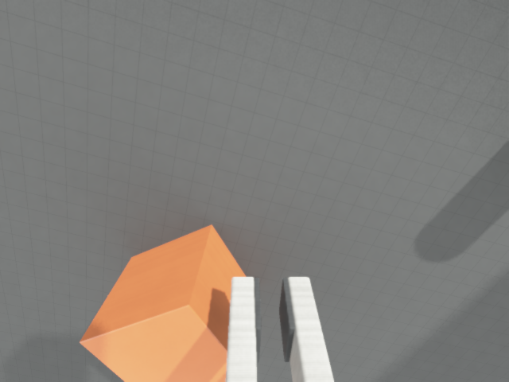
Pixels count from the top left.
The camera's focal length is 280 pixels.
Side offset from my fingertips to the block at column 169, row 313? (in centimeters) Reply in plain English.
Roughly 3.7cm to the left for the block at column 169, row 313.
Compute the left/right, up/down and forward/back components of the move to pixel column 506, row 77, in the hand frame. (in centimeters) Reply in plain English.
9.3cm to the right, 7.2cm up and 4.2cm forward, relative to the hand.
Robot, how far are your fingertips from pixel column 246, row 54? (in centimeters) Reply in plain English.
My estimate: 9.3cm.
Can you tell me the distance from the gripper's fingers to pixel column 385, row 289? (in centimeters) Reply in plain English.
About 8.9cm from pixel column 385, row 289.
